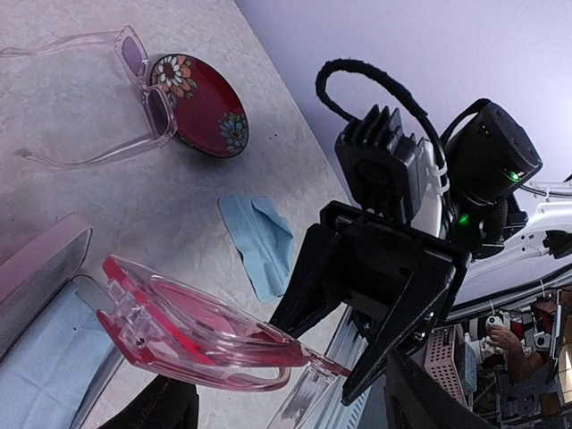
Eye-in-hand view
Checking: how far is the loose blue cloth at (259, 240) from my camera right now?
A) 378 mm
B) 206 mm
A

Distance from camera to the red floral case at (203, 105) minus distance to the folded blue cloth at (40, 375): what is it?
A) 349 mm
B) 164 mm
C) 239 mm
C

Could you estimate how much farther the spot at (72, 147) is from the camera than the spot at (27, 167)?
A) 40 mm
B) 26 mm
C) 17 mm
A

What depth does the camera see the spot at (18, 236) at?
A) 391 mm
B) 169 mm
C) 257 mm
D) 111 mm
B

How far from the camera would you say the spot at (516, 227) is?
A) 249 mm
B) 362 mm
A

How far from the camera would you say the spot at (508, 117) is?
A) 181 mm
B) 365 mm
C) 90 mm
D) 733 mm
A

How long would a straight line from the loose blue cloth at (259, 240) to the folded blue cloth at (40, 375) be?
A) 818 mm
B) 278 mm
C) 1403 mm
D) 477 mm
B

